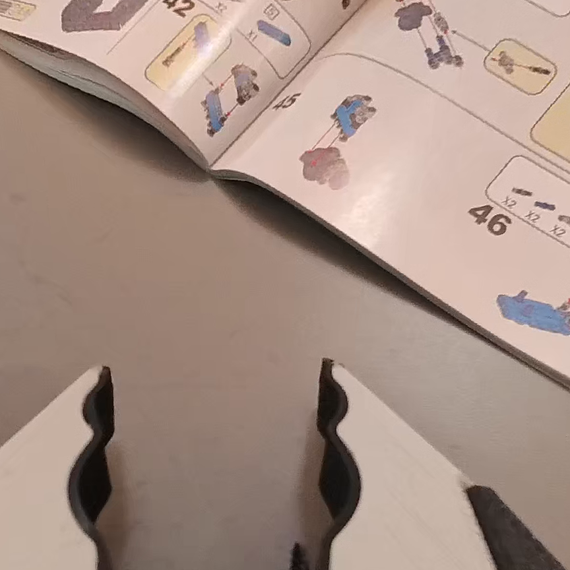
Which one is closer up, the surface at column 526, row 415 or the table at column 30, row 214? surface at column 526, row 415
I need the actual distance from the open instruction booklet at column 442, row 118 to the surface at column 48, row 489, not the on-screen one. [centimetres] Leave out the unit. 17.1
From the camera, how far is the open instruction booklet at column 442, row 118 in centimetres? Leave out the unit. 20.1
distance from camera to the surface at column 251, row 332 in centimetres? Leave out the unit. 18.0
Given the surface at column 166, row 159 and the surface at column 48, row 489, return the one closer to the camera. surface at column 48, row 489
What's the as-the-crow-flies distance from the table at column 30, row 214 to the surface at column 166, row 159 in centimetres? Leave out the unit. 5.9
